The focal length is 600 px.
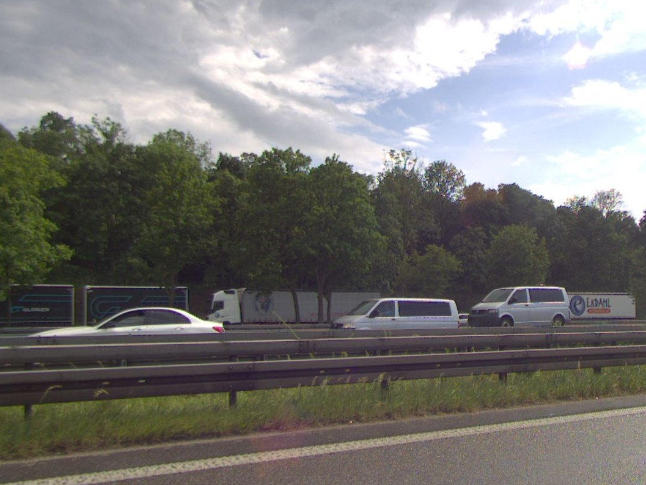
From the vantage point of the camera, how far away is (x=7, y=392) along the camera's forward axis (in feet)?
19.6

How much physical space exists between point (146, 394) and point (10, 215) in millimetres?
28445

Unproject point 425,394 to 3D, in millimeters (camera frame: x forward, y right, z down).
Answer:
(7393, 1287, 1838)

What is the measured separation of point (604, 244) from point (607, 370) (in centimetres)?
7165

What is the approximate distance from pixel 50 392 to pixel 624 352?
8152mm

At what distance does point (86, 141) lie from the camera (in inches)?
2946

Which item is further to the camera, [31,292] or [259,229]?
[31,292]

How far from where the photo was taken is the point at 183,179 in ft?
127

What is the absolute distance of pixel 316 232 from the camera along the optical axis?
38.4 meters

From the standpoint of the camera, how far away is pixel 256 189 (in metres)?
42.2

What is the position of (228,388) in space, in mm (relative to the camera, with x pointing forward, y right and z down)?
(7042, -1064, 1613)

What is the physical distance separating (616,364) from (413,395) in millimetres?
4431

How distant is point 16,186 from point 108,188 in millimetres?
27465

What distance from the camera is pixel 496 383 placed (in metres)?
7.84

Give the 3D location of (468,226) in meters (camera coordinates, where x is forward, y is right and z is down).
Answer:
(77.70, 19.15, -2.07)

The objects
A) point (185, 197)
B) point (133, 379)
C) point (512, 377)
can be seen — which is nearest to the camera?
point (133, 379)

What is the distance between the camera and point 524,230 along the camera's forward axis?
47.3m

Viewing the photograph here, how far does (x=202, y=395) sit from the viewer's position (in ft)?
26.8

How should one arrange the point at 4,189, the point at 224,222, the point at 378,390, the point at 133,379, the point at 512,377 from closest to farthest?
the point at 133,379
the point at 378,390
the point at 512,377
the point at 4,189
the point at 224,222

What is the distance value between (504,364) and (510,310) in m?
17.3

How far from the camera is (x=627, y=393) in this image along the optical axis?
8.40 metres

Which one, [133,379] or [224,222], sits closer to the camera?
[133,379]

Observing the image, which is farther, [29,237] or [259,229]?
[259,229]
